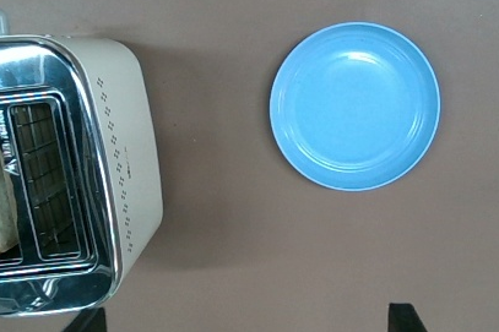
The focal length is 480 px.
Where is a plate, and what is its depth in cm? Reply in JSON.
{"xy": [354, 105], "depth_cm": 56.6}
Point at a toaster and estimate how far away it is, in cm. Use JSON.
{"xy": [63, 103], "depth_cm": 39.1}
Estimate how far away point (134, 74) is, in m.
0.52
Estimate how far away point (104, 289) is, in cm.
42.4
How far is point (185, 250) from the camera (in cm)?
60.9
